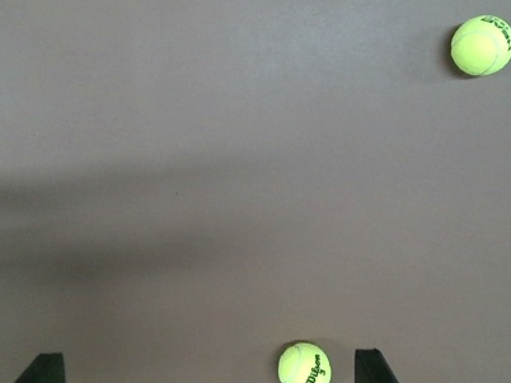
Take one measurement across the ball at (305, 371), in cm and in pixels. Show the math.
Actual size ≈ 6.8 cm
Opposite edges: (277, 371), (331, 371)
Size in pixels = 331 − 277 = 54 px
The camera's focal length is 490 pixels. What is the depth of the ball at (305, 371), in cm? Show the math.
Distance from the camera = focal length × actual size ÷ size in pixels = 490 × 6.8 ÷ 54 = 61.7 cm
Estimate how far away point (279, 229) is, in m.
0.640
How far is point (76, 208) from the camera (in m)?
0.639
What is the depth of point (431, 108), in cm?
60.9
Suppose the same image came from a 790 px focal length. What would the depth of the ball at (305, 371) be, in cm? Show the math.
Distance from the camera = focal length × actual size ÷ size in pixels = 790 × 6.8 ÷ 54 = 99.5 cm
